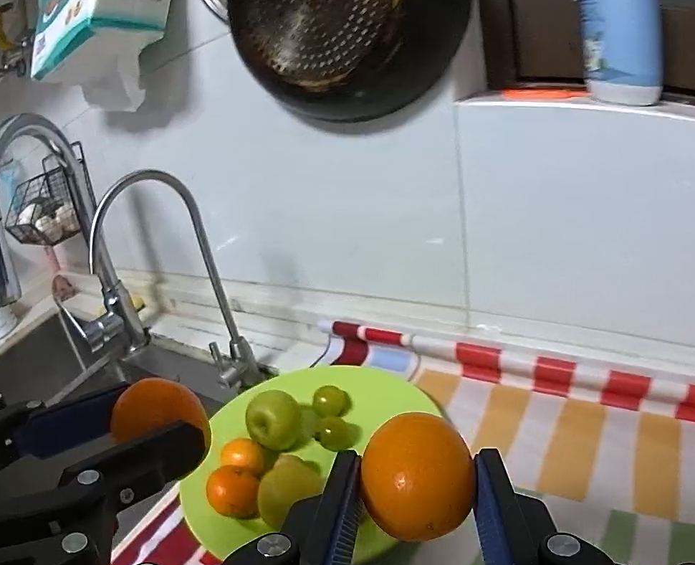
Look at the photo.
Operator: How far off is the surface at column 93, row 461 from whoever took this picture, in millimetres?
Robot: 110 millimetres.
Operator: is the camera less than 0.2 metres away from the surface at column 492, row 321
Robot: Nope.
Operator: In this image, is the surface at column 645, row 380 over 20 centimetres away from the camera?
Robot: Yep.
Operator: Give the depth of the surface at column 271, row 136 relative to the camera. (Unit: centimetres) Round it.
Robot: 43 centimetres.
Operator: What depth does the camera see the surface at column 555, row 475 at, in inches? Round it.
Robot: 11 inches.
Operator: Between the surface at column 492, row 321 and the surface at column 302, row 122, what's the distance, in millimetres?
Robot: 260 millimetres.
